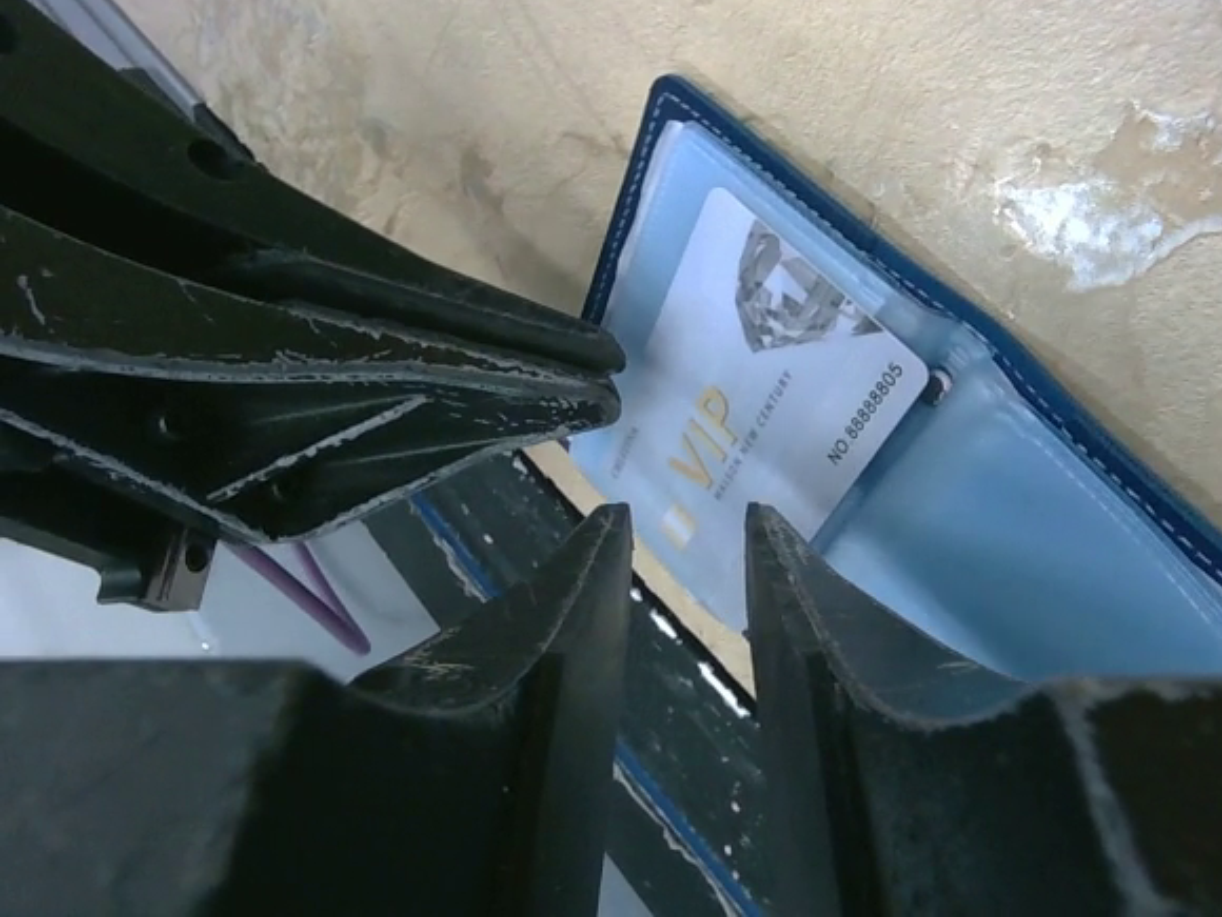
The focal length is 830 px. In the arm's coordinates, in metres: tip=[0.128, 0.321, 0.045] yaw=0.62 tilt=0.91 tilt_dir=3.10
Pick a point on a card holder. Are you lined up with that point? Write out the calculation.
Card holder: pixel (999, 521)
Going straight down, the gripper lands at: (771, 483)
Offset right in the picture: about 0.048 m
Offset up in the picture: about 0.009 m (as if seen from straight overhead; perspective puts the point's pixel below the landing spot)
Picture right, in the arm's axes = (cos(yaw), sin(yaw)) = (cos(0.62), sin(0.62)) = (0.814, 0.581)
Picture up, in the arm's axes = (-sin(yaw), cos(yaw)) = (-0.581, 0.814)
Move = offset right * picture right + offset up * picture up = 0.048 * (0.814, 0.581) + 0.009 * (-0.581, 0.814) = (0.034, 0.035) m
Target = tip + move = (0.128, 0.321) + (0.034, 0.035) = (0.162, 0.356) m
Distance to move = sqrt(0.034^2 + 0.035^2) = 0.049 m
Lined up (within 0.02 m)? 0.049 >= 0.02, so no
